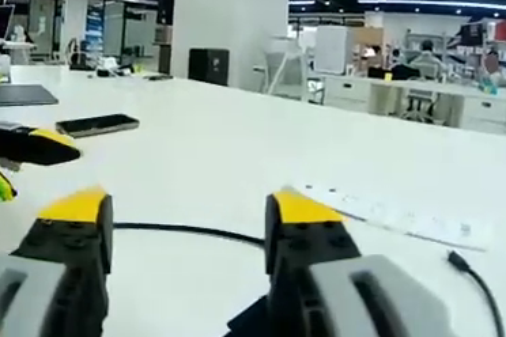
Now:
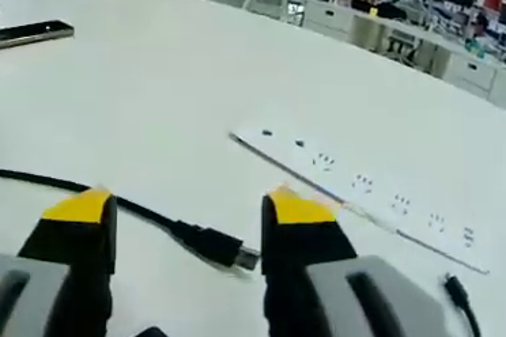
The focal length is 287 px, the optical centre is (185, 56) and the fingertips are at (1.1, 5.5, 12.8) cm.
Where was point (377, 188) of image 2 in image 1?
[391, 208]
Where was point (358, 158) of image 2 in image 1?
[376, 192]
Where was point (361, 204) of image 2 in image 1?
[378, 220]
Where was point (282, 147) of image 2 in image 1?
[318, 194]
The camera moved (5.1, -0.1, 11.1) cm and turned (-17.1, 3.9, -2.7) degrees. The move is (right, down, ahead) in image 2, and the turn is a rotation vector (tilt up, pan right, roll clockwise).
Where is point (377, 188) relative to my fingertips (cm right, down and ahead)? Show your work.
Match in image 1: (391, 208)
Lens distortion: too large to triangulate
Depth ≈ 18.7 cm
Right of the camera ≈ 16.5 cm
Down from the camera ≈ 11.3 cm
From the fingertips = (right, down, depth) - fingertips = (16.5, 11.3, 18.7) - (1.1, 5.5, 12.8) = (15.4, 5.8, 5.9) cm
Is that point where the fingertips would close? no
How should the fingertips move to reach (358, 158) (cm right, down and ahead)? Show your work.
Match in image 1: (376, 192)
Lens distortion: too large to triangulate
Depth ≈ 22.9 cm
Right of the camera ≈ 16.8 cm
Down from the camera ≈ 9.9 cm
From the fingertips = (right, down, depth) - fingertips = (16.8, 9.9, 22.9) - (1.1, 5.5, 12.8) = (15.7, 4.4, 10.1) cm
Is that point where the fingertips would close? no
